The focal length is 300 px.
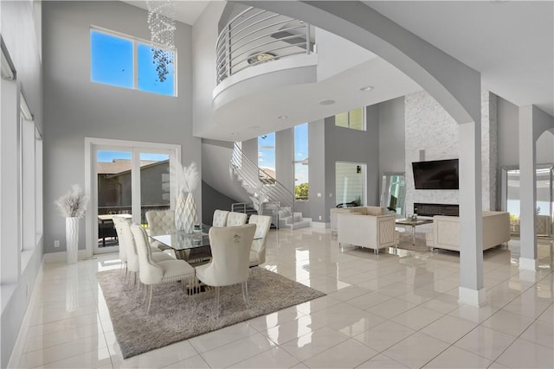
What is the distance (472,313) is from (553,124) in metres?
4.78

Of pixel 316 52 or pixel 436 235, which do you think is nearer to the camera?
pixel 316 52

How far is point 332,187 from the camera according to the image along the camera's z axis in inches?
420

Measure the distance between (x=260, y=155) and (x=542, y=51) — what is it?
370 inches

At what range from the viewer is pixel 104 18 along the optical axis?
681 centimetres

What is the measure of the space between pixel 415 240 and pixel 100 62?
886cm

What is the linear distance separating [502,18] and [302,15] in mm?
1821

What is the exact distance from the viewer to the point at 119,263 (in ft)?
19.3

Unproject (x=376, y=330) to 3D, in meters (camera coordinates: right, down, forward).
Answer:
(1.01, 1.47, 3.01)

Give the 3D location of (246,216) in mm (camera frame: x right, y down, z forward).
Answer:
(-524, 546, 5098)

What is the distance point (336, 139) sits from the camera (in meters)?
10.9

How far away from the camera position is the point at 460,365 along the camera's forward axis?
2.41m

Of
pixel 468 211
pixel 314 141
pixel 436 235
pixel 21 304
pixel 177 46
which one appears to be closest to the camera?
pixel 21 304

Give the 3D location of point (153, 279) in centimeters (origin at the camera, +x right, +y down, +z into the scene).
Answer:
(-141, 109, 341)

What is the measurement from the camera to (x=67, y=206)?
19.0 ft

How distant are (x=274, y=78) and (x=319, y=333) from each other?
356 centimetres

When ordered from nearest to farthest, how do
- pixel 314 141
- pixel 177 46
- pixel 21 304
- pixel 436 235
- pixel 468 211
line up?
1. pixel 21 304
2. pixel 468 211
3. pixel 436 235
4. pixel 177 46
5. pixel 314 141

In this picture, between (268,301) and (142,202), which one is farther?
(142,202)

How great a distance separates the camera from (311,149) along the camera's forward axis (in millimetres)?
10945

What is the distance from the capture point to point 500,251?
6.63m

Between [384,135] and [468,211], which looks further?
[384,135]

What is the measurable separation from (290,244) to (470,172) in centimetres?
462

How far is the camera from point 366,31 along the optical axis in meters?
2.23
